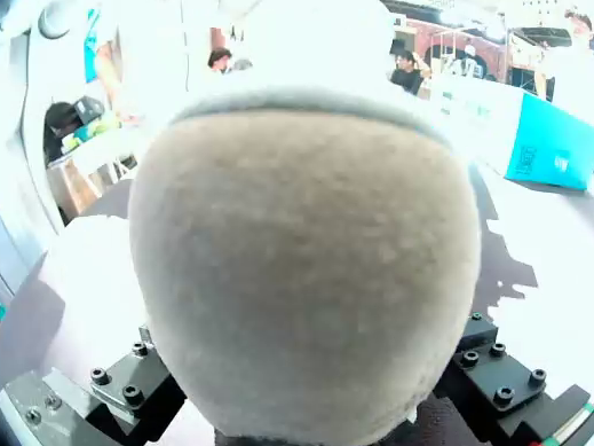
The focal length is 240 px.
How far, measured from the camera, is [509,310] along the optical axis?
106 millimetres

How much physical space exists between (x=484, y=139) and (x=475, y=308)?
13.30 inches

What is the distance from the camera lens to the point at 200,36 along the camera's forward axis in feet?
6.057

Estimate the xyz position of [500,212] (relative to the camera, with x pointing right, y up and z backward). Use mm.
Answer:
(221, 10, -194)

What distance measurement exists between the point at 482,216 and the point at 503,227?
0.086 ft

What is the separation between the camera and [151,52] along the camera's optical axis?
1.654m

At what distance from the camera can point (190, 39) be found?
71.53 inches

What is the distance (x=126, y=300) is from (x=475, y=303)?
24.5 cm

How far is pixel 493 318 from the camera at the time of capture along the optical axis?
0.106m

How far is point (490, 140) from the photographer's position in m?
0.282

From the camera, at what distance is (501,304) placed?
11.2 cm

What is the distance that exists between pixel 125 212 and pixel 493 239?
404 mm

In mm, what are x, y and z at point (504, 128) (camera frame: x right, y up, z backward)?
(306, 141, -240)

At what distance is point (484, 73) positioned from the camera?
9.504 feet

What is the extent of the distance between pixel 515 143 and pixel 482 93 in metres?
0.121

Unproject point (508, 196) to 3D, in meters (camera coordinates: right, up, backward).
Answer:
(0.268, 0.033, -0.219)

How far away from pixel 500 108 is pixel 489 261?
27.4 centimetres

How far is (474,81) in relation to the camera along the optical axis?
0.291 meters
